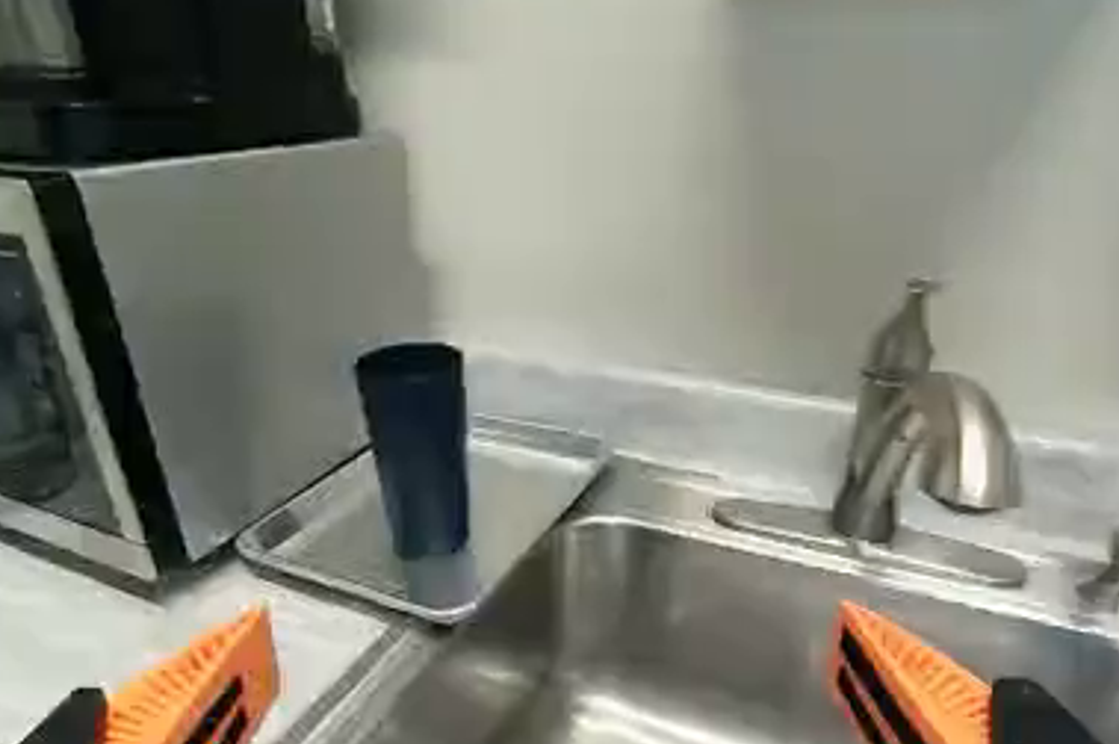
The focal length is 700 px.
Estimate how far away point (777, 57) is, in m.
0.58
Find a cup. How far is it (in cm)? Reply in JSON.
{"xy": [411, 388], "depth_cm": 52.3}
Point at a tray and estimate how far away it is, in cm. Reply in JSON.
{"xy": [529, 470], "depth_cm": 73.3}
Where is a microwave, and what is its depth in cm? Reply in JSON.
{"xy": [101, 352], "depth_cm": 45.6}
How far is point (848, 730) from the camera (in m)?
0.62
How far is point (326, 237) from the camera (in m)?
0.62
